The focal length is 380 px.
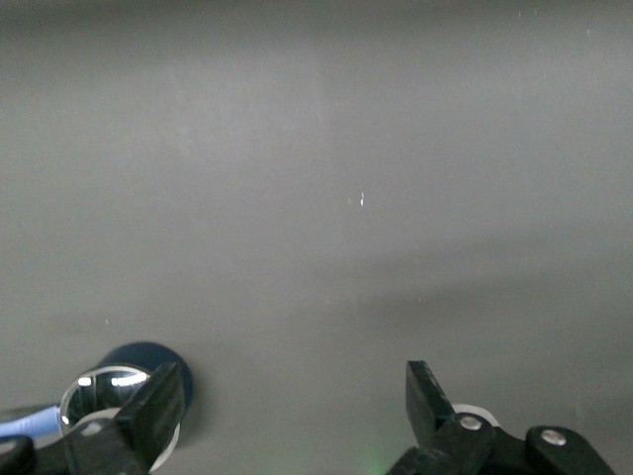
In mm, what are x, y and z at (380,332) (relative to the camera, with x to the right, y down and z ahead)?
(98, 147, 622)

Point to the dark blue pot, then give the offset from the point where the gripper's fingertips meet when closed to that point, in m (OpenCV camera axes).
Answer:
[148, 358], offset (-0.250, 0.116, 0.416)

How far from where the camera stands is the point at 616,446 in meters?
0.673

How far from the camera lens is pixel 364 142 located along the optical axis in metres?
0.567

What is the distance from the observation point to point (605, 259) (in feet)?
2.000

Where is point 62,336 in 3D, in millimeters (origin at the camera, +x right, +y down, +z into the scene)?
(-412, 153, 608)

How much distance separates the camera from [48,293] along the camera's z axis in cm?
59.5

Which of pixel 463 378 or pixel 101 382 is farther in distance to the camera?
pixel 463 378

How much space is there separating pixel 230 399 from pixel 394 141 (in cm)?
49.1

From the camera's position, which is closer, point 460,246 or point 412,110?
point 412,110

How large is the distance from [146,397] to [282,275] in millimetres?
479

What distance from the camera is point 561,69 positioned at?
55.3cm

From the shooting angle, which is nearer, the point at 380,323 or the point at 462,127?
the point at 462,127

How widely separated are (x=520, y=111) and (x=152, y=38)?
0.540 meters

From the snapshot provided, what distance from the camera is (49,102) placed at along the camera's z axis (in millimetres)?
544

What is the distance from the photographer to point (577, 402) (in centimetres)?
65.5

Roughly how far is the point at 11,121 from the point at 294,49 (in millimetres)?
419

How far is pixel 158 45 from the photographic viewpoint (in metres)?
0.534
